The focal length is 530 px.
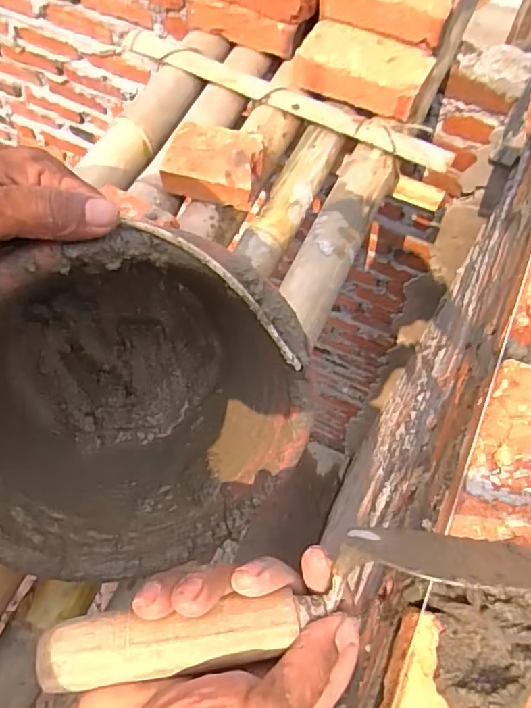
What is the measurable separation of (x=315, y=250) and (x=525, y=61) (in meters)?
0.511

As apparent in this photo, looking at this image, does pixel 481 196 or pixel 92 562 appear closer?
pixel 92 562

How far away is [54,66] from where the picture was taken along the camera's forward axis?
1.180 metres

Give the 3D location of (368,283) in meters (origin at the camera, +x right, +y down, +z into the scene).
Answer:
(0.258, -0.177, 1.321)

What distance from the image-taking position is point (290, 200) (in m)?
0.618

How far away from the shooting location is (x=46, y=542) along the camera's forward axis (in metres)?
0.370

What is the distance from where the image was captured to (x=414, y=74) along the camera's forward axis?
24.83 inches

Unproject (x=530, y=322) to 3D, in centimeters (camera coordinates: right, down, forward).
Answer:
(20.6, -2.4, 41.0)

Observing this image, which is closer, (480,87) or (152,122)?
(152,122)

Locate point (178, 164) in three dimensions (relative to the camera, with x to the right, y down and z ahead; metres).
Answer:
(-0.094, -0.205, 0.569)

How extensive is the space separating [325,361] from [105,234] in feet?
4.976

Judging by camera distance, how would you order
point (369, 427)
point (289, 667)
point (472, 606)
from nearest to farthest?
point (289, 667), point (472, 606), point (369, 427)

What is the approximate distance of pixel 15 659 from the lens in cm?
42.2

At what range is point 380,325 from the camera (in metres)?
1.443

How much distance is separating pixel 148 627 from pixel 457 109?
0.870 meters

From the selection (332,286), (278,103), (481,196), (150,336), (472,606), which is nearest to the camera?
(472,606)

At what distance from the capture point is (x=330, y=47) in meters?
0.665

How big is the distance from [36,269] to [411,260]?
1031 millimetres

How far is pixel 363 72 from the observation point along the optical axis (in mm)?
636

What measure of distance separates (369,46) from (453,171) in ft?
1.119

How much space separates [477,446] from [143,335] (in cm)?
28.1

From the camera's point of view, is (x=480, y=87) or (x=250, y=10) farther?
(x=480, y=87)

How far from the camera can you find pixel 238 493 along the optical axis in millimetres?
413
